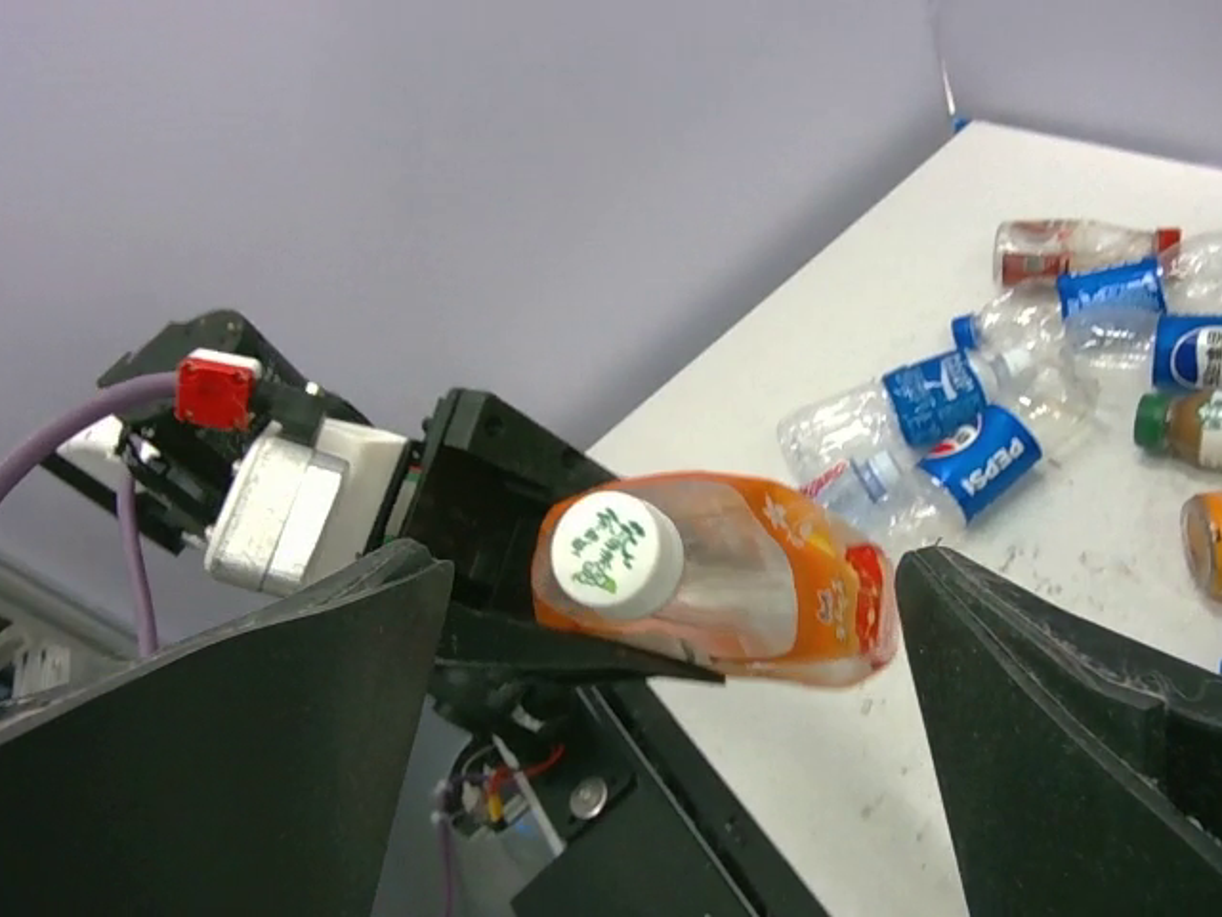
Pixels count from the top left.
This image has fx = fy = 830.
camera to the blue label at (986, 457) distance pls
60.4 cm.
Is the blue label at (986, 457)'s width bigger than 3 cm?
Yes.
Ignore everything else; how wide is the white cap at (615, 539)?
3.3 cm.
